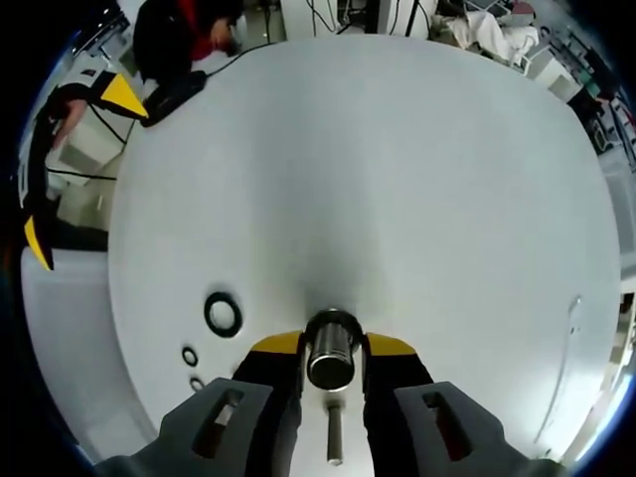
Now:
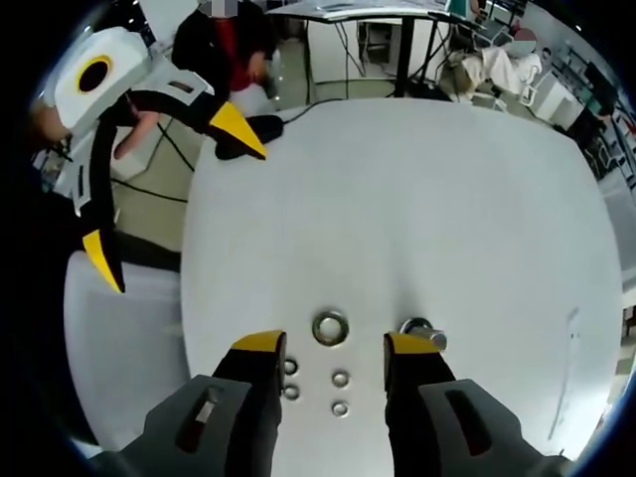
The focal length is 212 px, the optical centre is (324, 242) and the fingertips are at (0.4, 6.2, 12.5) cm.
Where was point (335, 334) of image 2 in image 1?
[228, 322]
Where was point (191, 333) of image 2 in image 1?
[121, 318]
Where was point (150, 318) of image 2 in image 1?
[90, 302]
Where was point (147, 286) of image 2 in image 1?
[82, 271]
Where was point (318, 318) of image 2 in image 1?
[209, 302]
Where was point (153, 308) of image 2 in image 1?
[91, 292]
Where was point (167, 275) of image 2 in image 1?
[99, 257]
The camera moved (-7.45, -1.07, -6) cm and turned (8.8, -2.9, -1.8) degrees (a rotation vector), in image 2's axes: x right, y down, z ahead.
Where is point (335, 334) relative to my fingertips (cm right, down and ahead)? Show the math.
In image 1: (228, 322)
Lens distortion: too large to triangulate
Estimated depth: about 18.9 cm
Right of the camera: about 1.0 cm
Down from the camera: about 8.8 cm
From the fingertips = (right, down, depth) - fingertips = (1.0, 8.8, 18.9) - (0.4, 6.2, 12.5) = (0.6, 2.6, 6.4) cm
Would closing now pinch that exact spot? no
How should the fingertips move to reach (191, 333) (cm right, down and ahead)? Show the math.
In image 1: (121, 318)
Lens distortion: too large to triangulate
Estimated depth: about 20.1 cm
Right of the camera: about -16.1 cm
Down from the camera: about 10.9 cm
From the fingertips = (right, down, depth) - fingertips = (-16.1, 10.9, 20.1) - (0.4, 6.2, 12.5) = (-16.5, 4.7, 7.6) cm
Would closing now pinch that exact spot? no
